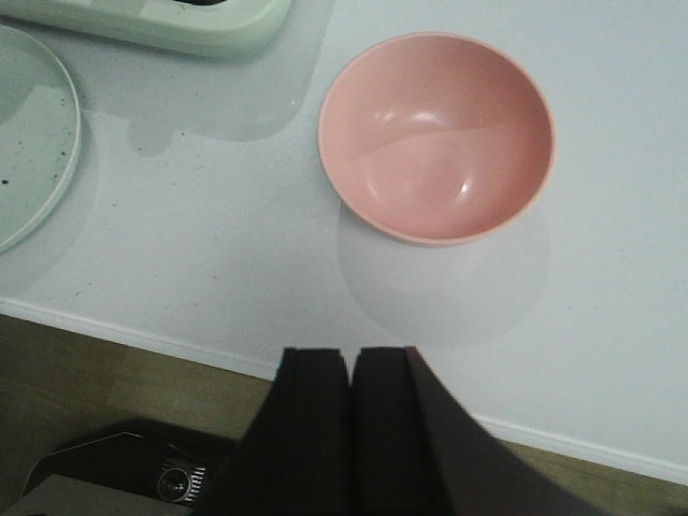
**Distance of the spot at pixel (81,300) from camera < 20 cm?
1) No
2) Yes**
1

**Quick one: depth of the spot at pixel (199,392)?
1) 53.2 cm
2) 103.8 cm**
2

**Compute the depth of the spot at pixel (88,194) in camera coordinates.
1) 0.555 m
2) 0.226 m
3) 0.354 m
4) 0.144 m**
3

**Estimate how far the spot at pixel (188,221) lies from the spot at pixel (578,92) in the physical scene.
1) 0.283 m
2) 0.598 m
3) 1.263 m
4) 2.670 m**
1

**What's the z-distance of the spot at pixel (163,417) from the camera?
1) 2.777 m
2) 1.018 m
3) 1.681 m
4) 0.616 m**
2

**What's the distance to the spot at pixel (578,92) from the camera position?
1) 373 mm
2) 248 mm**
1

